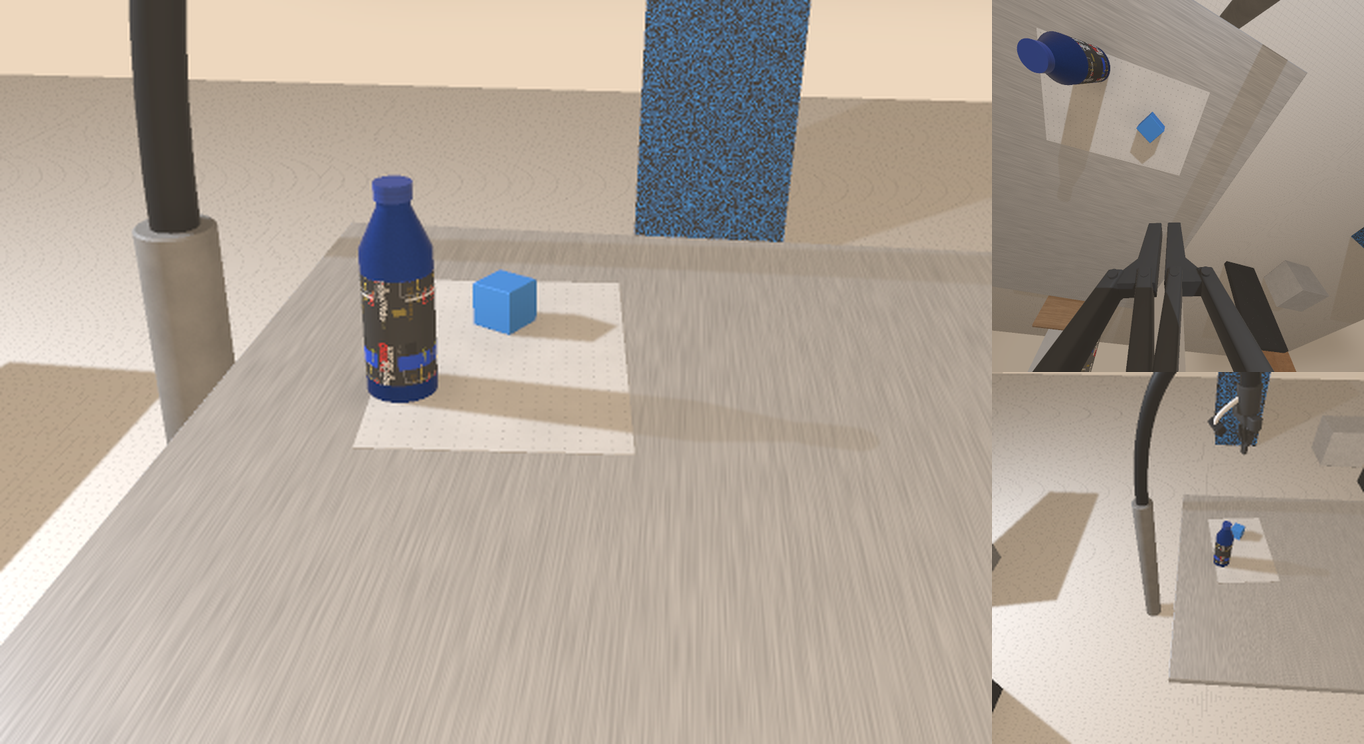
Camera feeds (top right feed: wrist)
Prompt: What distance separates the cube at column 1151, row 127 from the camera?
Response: about 35.5 cm

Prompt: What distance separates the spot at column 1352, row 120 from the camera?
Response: about 118.1 cm

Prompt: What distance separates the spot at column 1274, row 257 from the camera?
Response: about 200.6 cm

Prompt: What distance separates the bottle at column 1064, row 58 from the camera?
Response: about 20.9 cm

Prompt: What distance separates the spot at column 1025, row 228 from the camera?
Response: about 55.9 cm

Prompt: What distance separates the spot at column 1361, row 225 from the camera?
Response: about 175.0 cm

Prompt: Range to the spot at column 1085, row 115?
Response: about 37.8 cm

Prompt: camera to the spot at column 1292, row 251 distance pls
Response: about 195.3 cm

